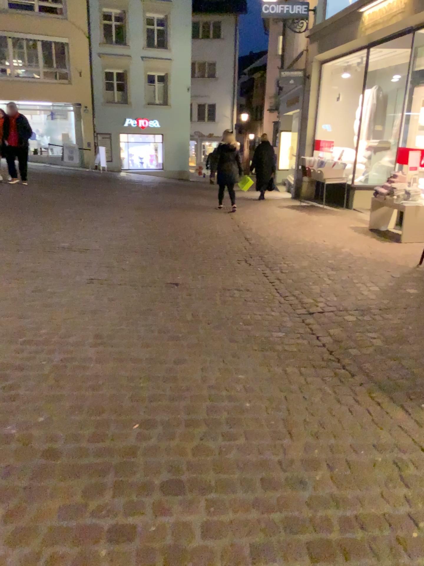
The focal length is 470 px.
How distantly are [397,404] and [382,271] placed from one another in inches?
103

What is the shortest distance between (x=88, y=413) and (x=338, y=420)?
3.98 feet

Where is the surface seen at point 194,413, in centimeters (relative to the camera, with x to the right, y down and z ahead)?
(-8, 67, 229)

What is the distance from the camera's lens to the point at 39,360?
8.79 feet

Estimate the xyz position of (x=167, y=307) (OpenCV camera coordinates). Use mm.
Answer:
(-338, 238, 3652)

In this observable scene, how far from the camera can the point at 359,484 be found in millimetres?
1868

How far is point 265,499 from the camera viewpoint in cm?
176

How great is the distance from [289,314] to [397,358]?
93cm

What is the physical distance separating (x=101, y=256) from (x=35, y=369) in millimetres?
2398

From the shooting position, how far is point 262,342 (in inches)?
124

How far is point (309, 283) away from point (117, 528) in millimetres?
3265

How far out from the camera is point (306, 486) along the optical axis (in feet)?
6.03

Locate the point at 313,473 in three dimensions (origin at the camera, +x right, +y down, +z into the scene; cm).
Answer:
(42, 80, 191)

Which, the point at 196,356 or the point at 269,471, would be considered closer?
the point at 269,471

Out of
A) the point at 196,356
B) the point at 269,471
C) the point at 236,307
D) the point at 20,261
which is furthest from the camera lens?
the point at 20,261

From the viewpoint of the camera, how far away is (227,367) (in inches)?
110

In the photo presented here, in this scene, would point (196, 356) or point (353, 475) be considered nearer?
point (353, 475)

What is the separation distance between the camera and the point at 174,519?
1645 mm

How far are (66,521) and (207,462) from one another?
23.4 inches

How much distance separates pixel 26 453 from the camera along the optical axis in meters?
1.92

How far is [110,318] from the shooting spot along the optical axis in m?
3.34

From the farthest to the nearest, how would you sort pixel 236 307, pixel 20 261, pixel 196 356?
pixel 20 261, pixel 236 307, pixel 196 356

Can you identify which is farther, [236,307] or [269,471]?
[236,307]
